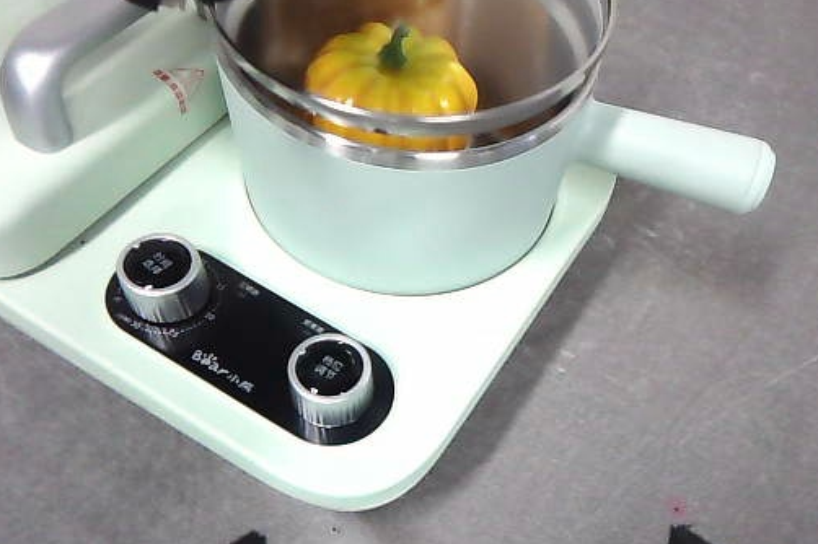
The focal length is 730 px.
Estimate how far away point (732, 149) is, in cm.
30.9
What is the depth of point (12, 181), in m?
0.300
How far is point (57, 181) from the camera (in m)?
0.307
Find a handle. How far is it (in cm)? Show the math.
Pixel: (717, 168)
Edge pixels: (666, 190), (683, 122)
Size in pixels = √((683 − 666)² + (190 − 122)²) = 70 px
True size ≈ 2.9 cm
Distance from the camera = focal length × true size / size in pixels = 730 × 2.9 / 70 = 30.2 cm
